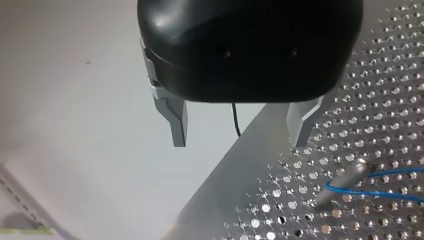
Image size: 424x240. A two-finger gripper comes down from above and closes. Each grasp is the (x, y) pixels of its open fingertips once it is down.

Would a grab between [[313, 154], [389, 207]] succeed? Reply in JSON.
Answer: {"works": true}

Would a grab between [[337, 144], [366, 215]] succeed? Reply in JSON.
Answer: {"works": true}

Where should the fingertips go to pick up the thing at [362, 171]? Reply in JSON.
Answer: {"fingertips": [[326, 202], [372, 152]]}

